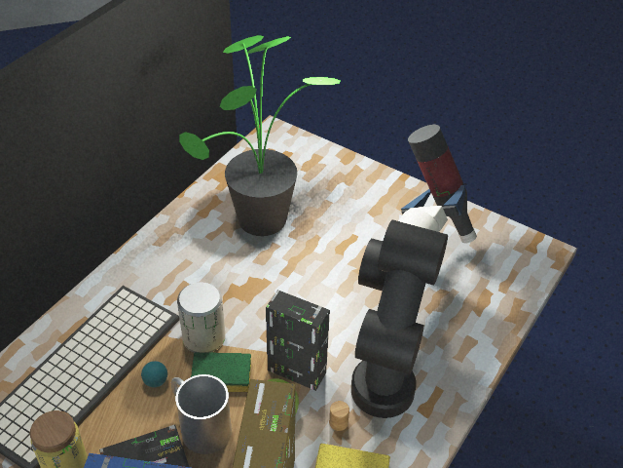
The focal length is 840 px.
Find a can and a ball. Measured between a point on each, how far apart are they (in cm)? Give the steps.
Can: at (201, 317), depth: about 136.4 cm
Ball: at (154, 373), depth: about 136.4 cm
Difference across the image: about 12.0 cm
Depth difference = 136.4 - 136.4 = 0.0 cm
Straight-line distance = sqrt(difference across the image^2 + depth difference^2) = sqrt(12.0^2 + 0.0^2) = 12.0 cm
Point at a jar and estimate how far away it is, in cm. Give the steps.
Pixel: (57, 441)
Opposite edges: (34, 450), (79, 435)
Size in pixels = sqrt((79 - 34)^2 + (450 - 435)^2) = 47 px
Real size: about 6.2 cm
Distance from the camera = focal length * real size / size in pixels = 840 * 6.2 / 47 = 110.8 cm
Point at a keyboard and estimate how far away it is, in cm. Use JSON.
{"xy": [83, 369], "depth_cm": 139.8}
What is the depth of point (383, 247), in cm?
125.1
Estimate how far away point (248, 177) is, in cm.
157.5
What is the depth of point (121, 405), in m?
1.367
